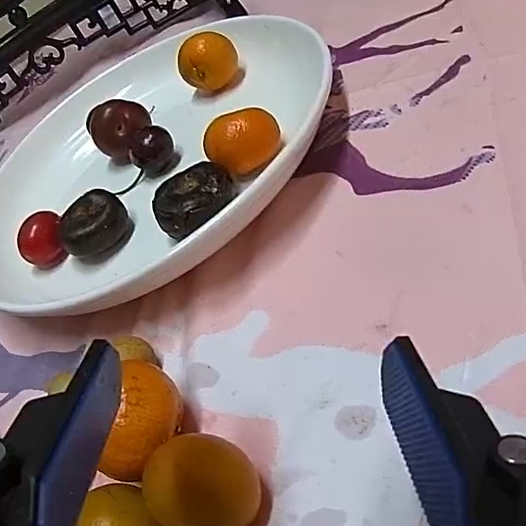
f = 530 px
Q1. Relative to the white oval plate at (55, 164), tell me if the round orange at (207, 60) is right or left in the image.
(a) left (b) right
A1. b

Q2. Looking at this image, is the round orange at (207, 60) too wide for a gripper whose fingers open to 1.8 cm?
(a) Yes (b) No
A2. a

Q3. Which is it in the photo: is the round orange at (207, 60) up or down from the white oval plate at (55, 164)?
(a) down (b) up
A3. b

